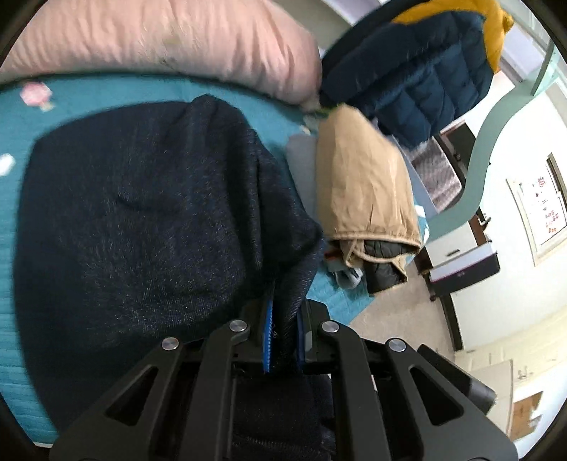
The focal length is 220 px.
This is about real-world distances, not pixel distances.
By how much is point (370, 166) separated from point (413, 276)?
5.818 ft

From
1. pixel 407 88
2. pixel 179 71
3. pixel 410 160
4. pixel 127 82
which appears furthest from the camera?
pixel 410 160

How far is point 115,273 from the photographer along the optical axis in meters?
0.11

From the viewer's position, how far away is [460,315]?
1.88 meters

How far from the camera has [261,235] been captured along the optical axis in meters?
0.14

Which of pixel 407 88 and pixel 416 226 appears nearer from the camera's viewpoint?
pixel 416 226

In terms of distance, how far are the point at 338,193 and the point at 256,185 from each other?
17.5cm

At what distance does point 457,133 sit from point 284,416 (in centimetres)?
252.5

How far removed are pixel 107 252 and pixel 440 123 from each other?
37.45 inches

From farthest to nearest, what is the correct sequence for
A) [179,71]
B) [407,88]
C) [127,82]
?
[407,88], [179,71], [127,82]

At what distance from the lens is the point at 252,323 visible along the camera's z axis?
79 mm

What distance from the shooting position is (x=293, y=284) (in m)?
0.10

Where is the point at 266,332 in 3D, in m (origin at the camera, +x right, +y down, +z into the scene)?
(-0.006, 0.037, 0.073)

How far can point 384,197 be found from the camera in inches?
11.57

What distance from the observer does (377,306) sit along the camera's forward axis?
116.6cm

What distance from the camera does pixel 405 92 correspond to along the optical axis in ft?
1.62

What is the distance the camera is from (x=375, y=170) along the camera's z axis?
30.0 centimetres

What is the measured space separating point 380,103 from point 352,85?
91 mm

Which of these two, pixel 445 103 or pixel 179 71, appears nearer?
pixel 179 71

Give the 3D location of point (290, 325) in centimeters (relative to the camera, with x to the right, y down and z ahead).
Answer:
(0.3, 4.2, 9.1)

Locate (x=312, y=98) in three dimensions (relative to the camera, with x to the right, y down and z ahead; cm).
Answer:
(7.8, -35.0, 50.3)

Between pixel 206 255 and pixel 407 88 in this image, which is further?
pixel 407 88

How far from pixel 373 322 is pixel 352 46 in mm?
1252
